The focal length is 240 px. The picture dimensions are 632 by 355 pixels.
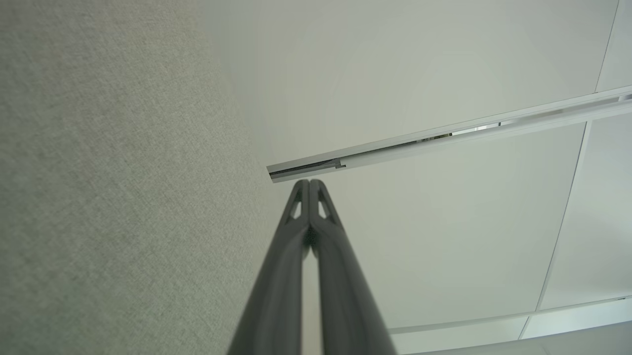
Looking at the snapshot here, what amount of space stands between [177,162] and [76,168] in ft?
0.263

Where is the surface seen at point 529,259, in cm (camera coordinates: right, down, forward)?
(86.6, 35.8, 93.2)

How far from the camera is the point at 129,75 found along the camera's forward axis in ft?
0.597

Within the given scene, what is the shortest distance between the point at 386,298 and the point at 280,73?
1.114 meters

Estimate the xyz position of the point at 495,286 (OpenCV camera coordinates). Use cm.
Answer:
(79.4, 50.9, 102.1)

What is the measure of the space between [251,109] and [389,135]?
42.7 cm

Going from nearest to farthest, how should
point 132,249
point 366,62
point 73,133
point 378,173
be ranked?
1. point 73,133
2. point 132,249
3. point 366,62
4. point 378,173

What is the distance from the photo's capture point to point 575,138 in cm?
70.2

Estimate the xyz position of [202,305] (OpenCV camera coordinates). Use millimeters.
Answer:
(-98, 119, 208)

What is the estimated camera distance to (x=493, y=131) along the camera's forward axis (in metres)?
0.712

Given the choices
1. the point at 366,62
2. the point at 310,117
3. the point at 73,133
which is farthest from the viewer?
the point at 310,117

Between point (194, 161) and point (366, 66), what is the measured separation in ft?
1.811

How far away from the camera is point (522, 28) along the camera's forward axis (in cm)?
56.9

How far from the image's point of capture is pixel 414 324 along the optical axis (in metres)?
1.226

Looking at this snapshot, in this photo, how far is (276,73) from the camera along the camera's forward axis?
2.182 feet

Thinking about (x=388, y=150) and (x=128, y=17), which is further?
(x=388, y=150)

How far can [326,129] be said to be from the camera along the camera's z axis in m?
0.739

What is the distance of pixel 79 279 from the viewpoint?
12.6cm

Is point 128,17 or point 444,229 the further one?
point 444,229

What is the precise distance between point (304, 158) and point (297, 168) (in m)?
0.061

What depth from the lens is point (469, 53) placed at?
0.609 metres

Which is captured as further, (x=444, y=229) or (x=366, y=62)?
(x=444, y=229)

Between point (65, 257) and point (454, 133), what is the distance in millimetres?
834
